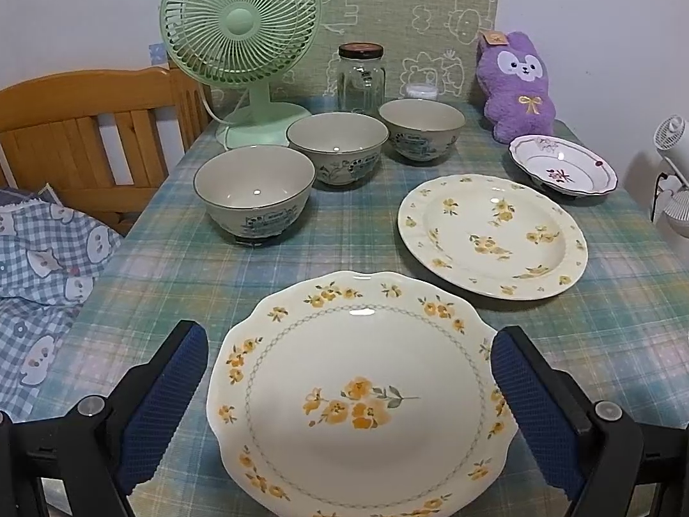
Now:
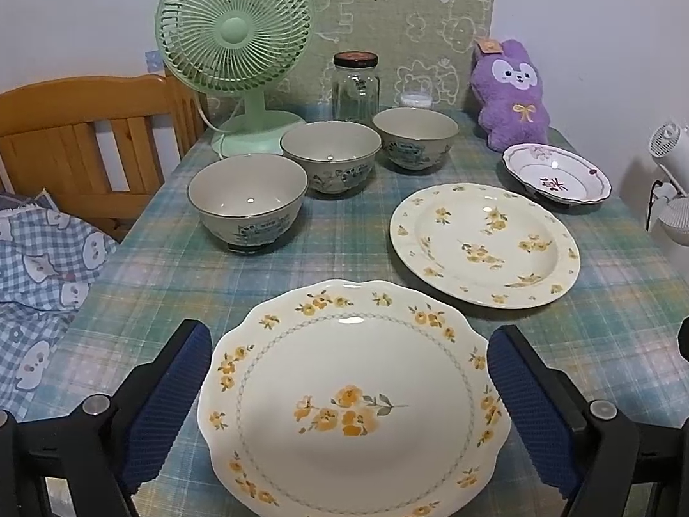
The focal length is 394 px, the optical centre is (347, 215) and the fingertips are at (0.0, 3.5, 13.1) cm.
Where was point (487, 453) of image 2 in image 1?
[498, 445]
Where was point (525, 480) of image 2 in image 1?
[536, 472]
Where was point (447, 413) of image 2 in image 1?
[457, 405]
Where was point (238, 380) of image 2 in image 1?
[247, 373]
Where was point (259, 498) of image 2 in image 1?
[270, 493]
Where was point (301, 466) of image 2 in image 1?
[312, 459]
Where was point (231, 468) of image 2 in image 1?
[241, 461]
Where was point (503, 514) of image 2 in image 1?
[513, 507]
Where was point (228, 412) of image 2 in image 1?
[237, 405]
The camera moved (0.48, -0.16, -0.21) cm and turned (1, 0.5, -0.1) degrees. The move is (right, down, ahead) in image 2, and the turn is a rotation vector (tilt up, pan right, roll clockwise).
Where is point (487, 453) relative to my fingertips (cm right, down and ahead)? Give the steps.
Same point in image 1: (498, 445)
Lens distortion: too large to triangulate
Depth by eye ≈ 20.4 cm
Right of the camera ≈ 8.8 cm
Down from the camera ≈ 15.0 cm
From the fingertips = (right, down, depth) - fingertips = (8.8, 15.0, 20.4) - (0.0, 3.5, 13.1) = (8.8, 11.5, 7.3) cm
Between the fingers? no
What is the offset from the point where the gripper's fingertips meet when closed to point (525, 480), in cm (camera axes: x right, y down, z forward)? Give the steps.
Same point in image 1: (536, 472)
Lens distortion: too large to triangulate
Depth by eye ≈ 20.9 cm
Right of the camera ≈ 12.5 cm
Down from the camera ≈ 18.5 cm
From the fingertips = (right, down, depth) - fingertips = (12.5, 18.5, 20.9) - (0.0, 3.5, 13.1) = (12.5, 15.0, 7.8) cm
Between the fingers? no
